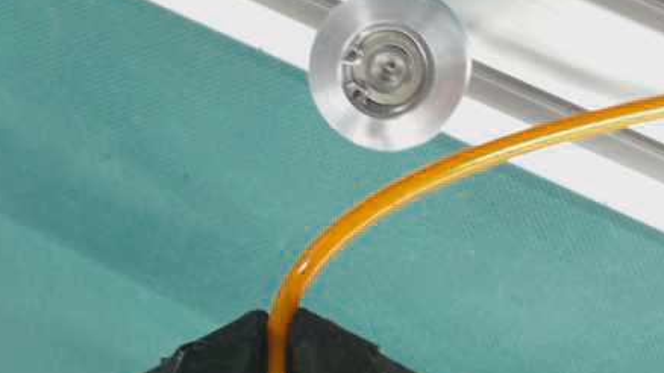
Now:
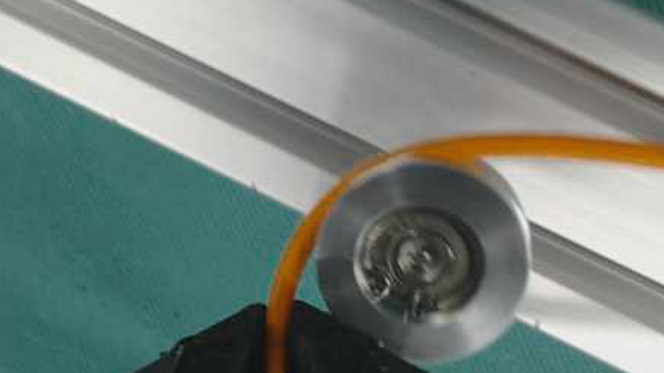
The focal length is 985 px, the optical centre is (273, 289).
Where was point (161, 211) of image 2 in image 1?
[172, 85]
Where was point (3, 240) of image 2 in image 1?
[42, 118]
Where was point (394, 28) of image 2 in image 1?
out of view
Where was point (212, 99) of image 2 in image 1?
out of view
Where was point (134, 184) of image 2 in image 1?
[149, 63]
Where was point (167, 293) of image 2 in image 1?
[178, 157]
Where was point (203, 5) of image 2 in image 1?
out of view
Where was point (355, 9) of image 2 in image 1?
out of view
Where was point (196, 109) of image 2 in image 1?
out of view
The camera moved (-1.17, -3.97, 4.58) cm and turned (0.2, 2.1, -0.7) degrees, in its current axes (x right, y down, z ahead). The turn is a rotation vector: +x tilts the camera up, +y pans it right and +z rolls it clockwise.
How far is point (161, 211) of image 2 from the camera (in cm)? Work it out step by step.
Match in image 1: (172, 85)
Lens distortion: small
Corrected for the turn = (172, 85) rotated by (-0.2, -2.1, 0.7) degrees = (138, 86)
Parallax in y = 86 - 211 = -125 px
Pixels from centre = 86 - 289 = -203 px
Depth = (focal length * move down - pixels from centre * move ahead) / parallax = (985 * (-3.97) - (-203) * 4.58) / (-125) = (-3910.45 - (-929.74)) / (-125) = -2980.71 / (-125) = 23.8 cm
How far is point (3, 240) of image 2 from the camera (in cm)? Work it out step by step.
Match in image 1: (42, 118)
Lens distortion: small
Corrected for the turn = (42, 118) rotated by (-0.2, -2.1, 0.7) degrees = (6, 117)
Parallax in y = 117 - 240 = -123 px
Pixels from centre = 117 - 289 = -172 px
Depth = (focal length * move down - pixels from centre * move ahead) / parallax = (985 * (-3.97) - (-172) * 4.58) / (-123) = (-3910.45 - (-787.76)) / (-123) = -3122.69 / (-123) = 25.4 cm
